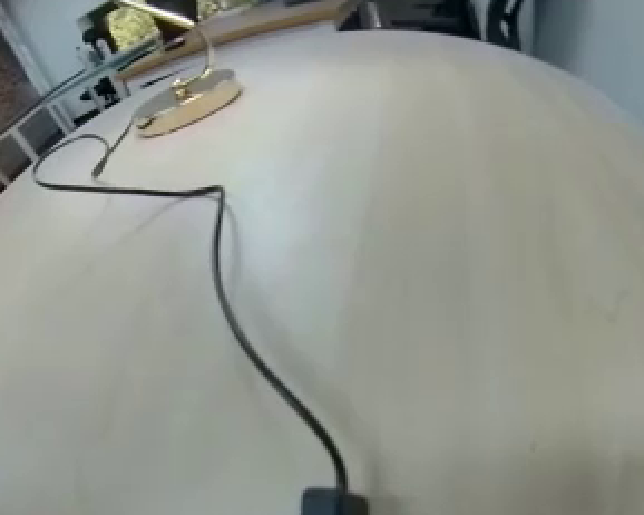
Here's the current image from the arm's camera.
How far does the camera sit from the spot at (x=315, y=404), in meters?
Approximately 0.122 m.
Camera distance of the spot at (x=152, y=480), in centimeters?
Approximately 10.9 cm.
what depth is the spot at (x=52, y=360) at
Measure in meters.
Approximately 0.177 m.
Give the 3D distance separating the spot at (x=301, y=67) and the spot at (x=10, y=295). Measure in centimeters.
Approximately 45.9 cm.
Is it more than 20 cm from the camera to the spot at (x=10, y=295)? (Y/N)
Y.
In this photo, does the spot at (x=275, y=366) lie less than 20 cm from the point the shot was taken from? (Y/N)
Y.
